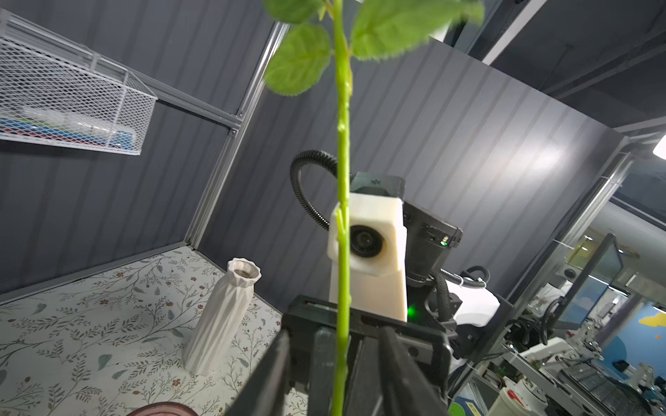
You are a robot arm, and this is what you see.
Q1. If you covered the left half of this photo with your hand, would most of the white ribbed vase @ <227, 304> still be visible?
A1. no

Q2. To list the white ribbed vase @ <227, 304> after the stem @ <343, 325> when naming things across the image from one edge to the other, which edge, right or left, do you begin at?
A2. right

Q3. Comparing closeness to the camera, which of these claims is a mistake: the white ribbed vase @ <227, 304> is nearer or the stem @ <343, 325> is nearer?
A3. the white ribbed vase is nearer

